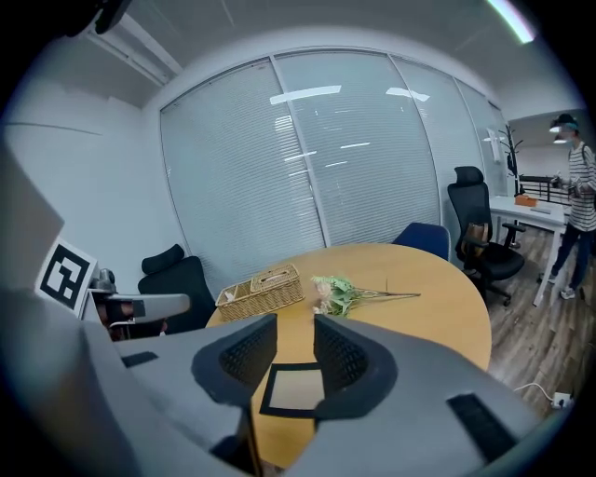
### Which one is deeper in the image, the surface at (331, 338) or the surface at (423, 184)?
surface at (423, 184)

### Which one is deeper in the image, the surface at (331, 264) or the surface at (326, 225)?
surface at (326, 225)

